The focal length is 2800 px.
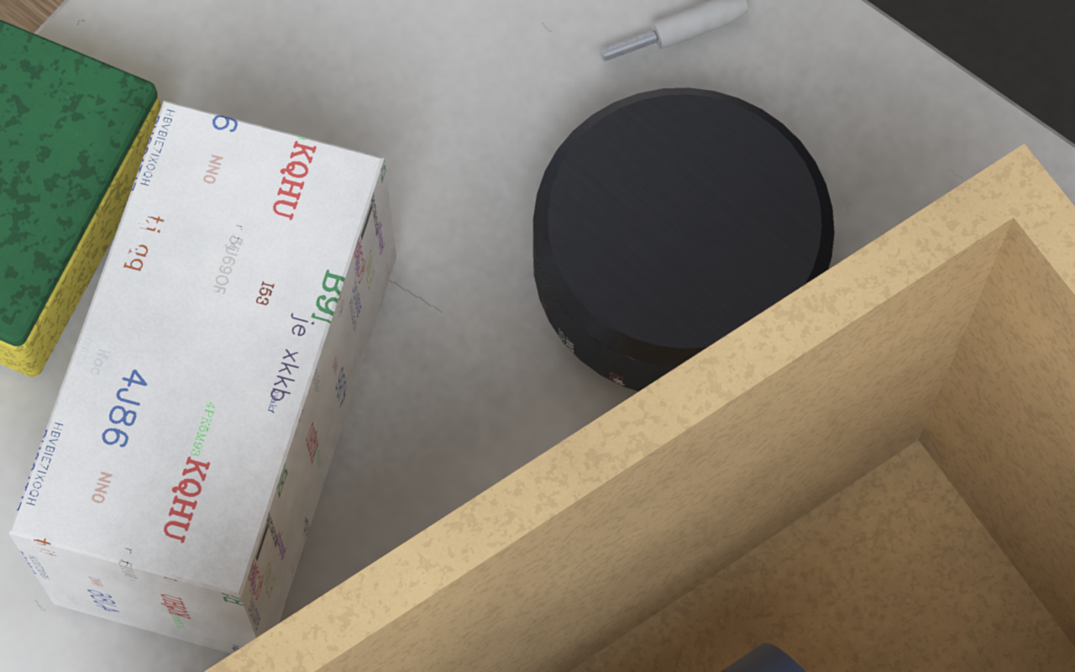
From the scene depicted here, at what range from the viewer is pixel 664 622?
30.69 inches

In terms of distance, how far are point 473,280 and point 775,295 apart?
0.307ft

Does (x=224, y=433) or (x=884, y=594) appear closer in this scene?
(x=224, y=433)

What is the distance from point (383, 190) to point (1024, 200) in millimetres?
195

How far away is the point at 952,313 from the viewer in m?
0.687

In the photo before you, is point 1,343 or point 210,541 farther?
point 1,343

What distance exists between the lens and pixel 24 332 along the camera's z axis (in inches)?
30.58

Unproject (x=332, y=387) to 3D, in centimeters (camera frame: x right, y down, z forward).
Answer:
(-5.6, 1.4, 76.5)

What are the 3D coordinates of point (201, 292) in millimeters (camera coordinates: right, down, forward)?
(-88, -11, 736)

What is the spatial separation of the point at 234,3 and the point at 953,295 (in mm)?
276

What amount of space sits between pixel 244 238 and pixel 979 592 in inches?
8.94

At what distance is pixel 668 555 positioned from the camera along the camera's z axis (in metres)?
0.724

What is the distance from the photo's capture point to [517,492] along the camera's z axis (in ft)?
2.028

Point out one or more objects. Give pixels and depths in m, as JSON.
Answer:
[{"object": "plug", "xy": [680, 27], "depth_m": 0.836}, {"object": "can", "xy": [673, 228], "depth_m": 0.785}]

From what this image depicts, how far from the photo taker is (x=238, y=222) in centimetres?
74.3

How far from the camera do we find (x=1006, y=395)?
712mm

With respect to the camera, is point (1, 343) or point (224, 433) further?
point (1, 343)

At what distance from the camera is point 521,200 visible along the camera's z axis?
2.709 ft
